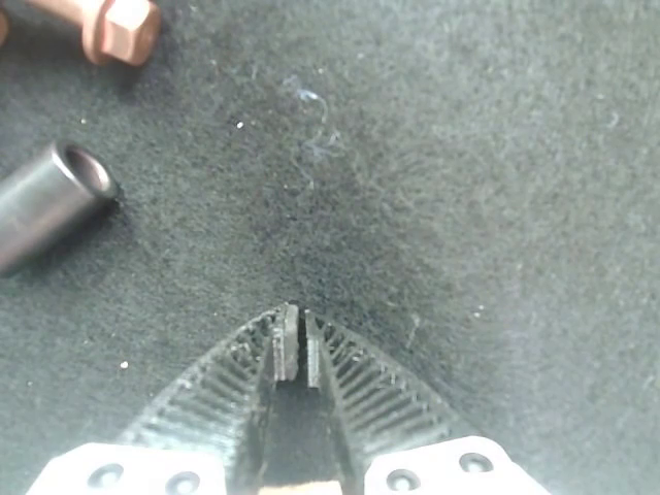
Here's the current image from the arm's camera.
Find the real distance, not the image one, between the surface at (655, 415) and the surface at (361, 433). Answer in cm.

10 centimeters

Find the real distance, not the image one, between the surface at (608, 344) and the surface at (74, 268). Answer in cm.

16 centimeters

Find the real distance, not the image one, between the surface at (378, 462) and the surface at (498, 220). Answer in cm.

9 centimeters

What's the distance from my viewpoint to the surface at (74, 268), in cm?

15 centimeters

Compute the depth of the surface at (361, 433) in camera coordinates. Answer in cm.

9 centimeters

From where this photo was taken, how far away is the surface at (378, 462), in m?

0.08 meters

